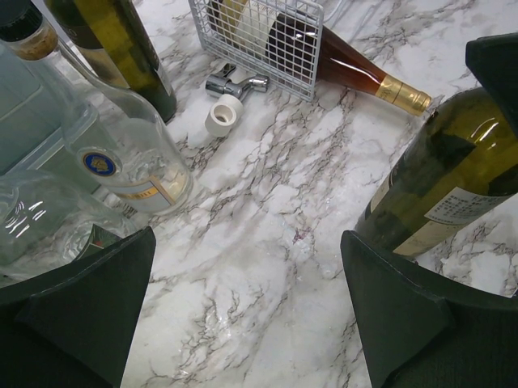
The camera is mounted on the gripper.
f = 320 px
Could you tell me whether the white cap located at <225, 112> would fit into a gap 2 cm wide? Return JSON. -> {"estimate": false}
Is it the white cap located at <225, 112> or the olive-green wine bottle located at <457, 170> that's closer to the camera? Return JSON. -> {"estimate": "olive-green wine bottle"}
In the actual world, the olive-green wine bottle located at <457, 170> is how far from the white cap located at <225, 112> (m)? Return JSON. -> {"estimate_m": 0.287}
